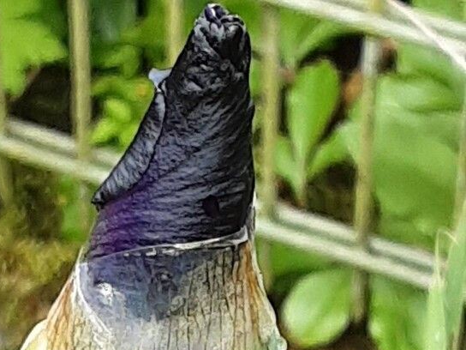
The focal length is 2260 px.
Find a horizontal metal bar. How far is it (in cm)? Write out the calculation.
Position in the image: (343, 254)
Opposite edges: (257, 225), (430, 281)
Span in the image = sqrt((430 - 257)**2 + (281 - 225)**2) = 182 px
Actual span ~ 3.8 cm
Distance = focal length * actual span / span in the image = 2260 * 3.8 / 182 = 47.2 cm
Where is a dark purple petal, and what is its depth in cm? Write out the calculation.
Position in the image: (186, 148)
Opposite edges: (145, 244), (241, 21)
Span in the image = sqrt((241 - 145)**2 + (244 - 21)**2) = 243 px
Actual span ~ 3.0 cm
Distance = focal length * actual span / span in the image = 2260 * 3.0 / 243 = 27.9 cm
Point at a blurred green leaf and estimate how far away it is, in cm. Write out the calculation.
Position in the image: (409, 171)
Opposite edges: (379, 97), (441, 226)
Span in the image = sqrt((441 - 379)**2 + (226 - 97)**2) = 143 px
Actual span ~ 3.0 cm
Distance = focal length * actual span / span in the image = 2260 * 3.0 / 143 = 47.4 cm
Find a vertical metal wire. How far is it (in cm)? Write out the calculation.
Position in the image: (269, 126)
Opposite edges: (266, 288), (271, 8)
Span in the image = sqrt((271 - 266)**2 + (288 - 8)**2) = 280 px
Actual span ~ 5.7 cm
Distance = focal length * actual span / span in the image = 2260 * 5.7 / 280 = 46.0 cm
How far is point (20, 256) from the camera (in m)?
0.52
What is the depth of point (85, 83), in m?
0.48
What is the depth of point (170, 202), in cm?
28.0
